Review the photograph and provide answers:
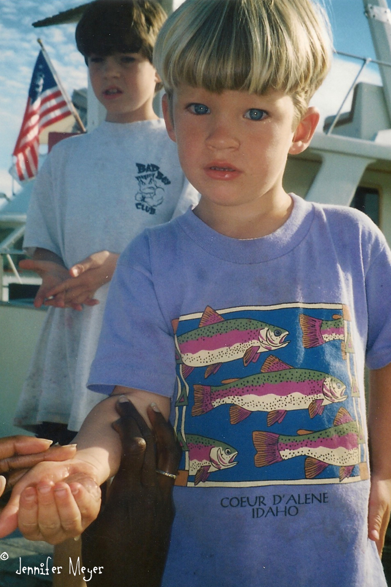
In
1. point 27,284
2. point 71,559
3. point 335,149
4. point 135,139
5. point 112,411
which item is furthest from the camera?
point 335,149

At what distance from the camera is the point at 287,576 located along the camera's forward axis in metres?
0.59

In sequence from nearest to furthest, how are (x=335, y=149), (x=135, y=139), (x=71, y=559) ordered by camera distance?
1. (x=71, y=559)
2. (x=135, y=139)
3. (x=335, y=149)

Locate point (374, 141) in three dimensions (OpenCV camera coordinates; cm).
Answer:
(72, -61, 217)

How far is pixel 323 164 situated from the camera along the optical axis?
207cm

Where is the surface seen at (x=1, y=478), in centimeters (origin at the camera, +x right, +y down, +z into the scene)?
(-16, 15, 45)

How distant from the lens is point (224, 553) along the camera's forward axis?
0.59 meters

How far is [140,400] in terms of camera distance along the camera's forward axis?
0.61 m

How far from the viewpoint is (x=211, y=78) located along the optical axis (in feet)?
1.94

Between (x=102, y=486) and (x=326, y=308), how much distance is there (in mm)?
353

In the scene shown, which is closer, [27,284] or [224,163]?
[224,163]

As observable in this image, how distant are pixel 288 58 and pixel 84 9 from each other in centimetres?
50

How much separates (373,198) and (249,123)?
171 centimetres

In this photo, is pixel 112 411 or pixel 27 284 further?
pixel 27 284

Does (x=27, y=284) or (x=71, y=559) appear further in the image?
(x=27, y=284)

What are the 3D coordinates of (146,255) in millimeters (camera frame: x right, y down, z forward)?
(-60, -46, 655)

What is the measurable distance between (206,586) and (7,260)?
2.16m

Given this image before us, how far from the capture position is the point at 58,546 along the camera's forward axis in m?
0.86

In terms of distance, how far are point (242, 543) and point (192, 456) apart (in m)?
0.11

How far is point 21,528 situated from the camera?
1.42ft

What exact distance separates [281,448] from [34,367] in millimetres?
660

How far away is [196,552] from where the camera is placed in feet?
1.98

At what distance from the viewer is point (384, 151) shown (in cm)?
217
